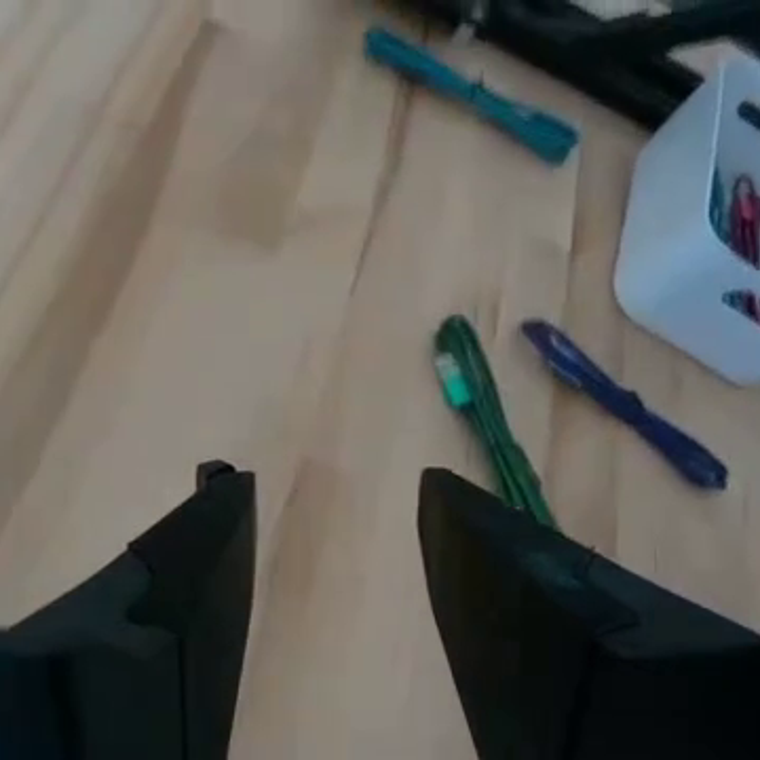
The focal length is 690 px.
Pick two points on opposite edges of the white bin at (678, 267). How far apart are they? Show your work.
Physical span ≈ 22.1 cm
Edge pixels: (734, 62), (757, 382)
Span in pixels = √((757 − 734)² + (382 − 62)²) = 321 px
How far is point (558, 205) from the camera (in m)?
0.475
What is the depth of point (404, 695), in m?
0.307
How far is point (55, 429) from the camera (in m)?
0.302
